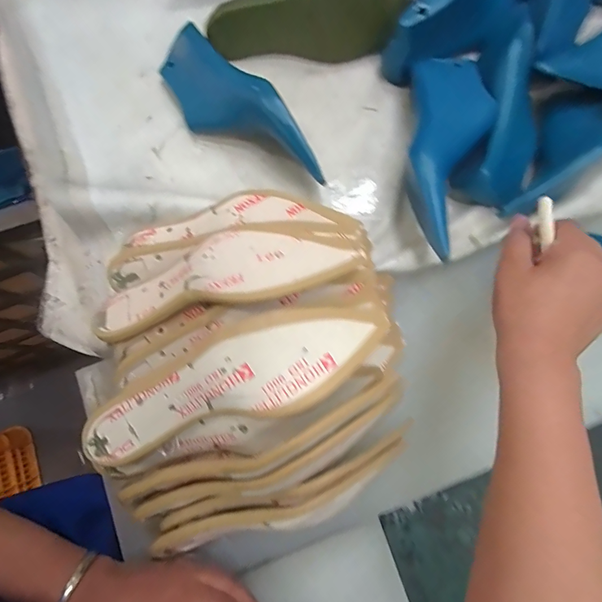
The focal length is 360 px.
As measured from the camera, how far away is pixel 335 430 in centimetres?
31.2

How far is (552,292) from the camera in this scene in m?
0.26

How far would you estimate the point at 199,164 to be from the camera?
43.5cm

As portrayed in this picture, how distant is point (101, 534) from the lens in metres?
0.38

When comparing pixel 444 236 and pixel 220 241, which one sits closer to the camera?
pixel 220 241

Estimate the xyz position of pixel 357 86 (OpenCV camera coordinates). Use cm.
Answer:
(7.2, -27.6, 46.8)

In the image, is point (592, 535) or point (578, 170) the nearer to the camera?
point (592, 535)

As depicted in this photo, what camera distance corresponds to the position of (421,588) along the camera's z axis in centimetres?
39.5

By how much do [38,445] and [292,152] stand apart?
1.32 m

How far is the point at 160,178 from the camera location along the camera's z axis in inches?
17.35

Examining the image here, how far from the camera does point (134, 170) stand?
17.23 inches

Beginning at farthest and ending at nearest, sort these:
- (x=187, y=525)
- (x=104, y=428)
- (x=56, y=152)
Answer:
1. (x=56, y=152)
2. (x=187, y=525)
3. (x=104, y=428)

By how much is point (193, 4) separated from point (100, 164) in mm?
255

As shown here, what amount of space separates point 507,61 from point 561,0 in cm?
11.3

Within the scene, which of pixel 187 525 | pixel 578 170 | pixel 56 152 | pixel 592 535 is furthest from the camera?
pixel 56 152

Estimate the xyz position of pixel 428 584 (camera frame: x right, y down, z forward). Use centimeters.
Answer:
(13.8, 30.6, 39.4)

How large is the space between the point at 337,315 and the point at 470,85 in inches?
12.40

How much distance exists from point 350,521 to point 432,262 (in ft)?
0.93

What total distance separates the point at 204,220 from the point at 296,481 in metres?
0.27

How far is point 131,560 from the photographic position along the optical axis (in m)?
0.35

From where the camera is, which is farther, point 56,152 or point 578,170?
point 56,152

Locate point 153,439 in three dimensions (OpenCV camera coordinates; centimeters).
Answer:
(-11.4, 10.8, 28.3)

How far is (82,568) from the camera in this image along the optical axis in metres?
0.32
